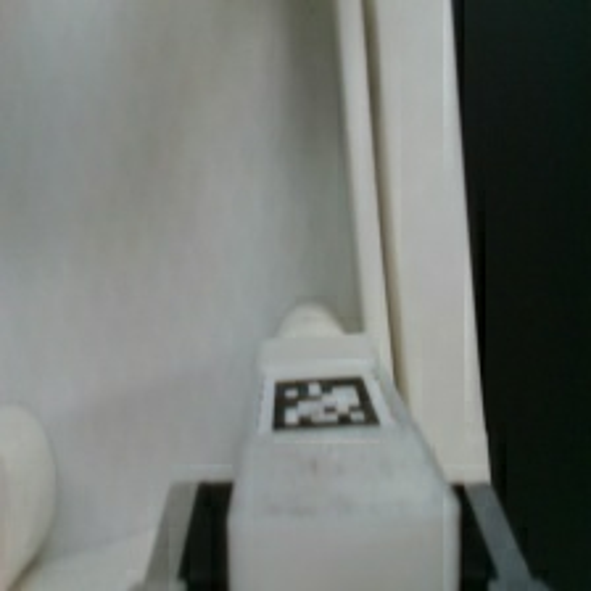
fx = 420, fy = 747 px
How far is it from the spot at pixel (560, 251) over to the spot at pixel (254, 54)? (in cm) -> roughly 11.2 centimeters
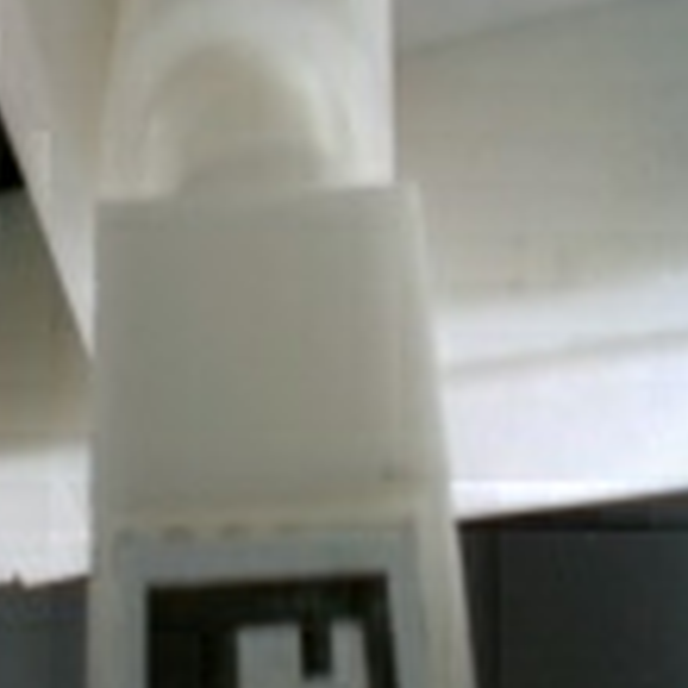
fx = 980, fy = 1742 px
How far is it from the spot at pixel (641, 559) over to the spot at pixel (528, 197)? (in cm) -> roughly 10.3 centimeters
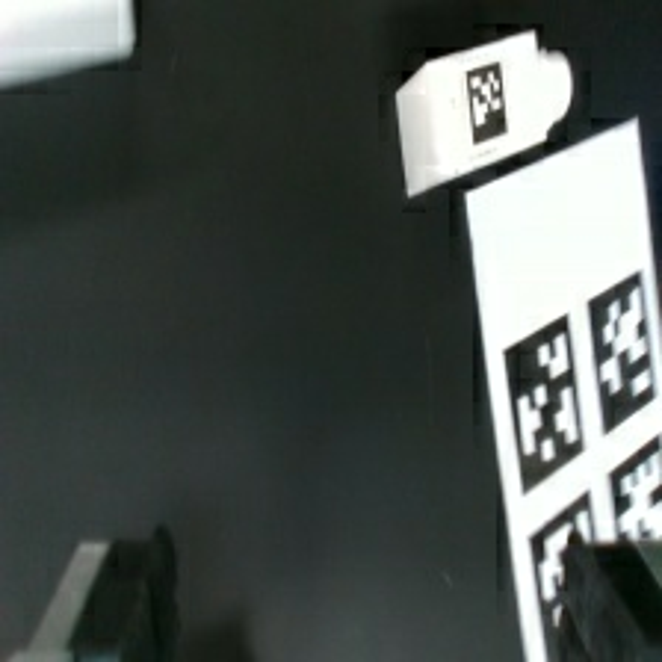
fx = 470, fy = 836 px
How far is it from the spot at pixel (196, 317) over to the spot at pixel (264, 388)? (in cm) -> roughly 3.5 centimeters
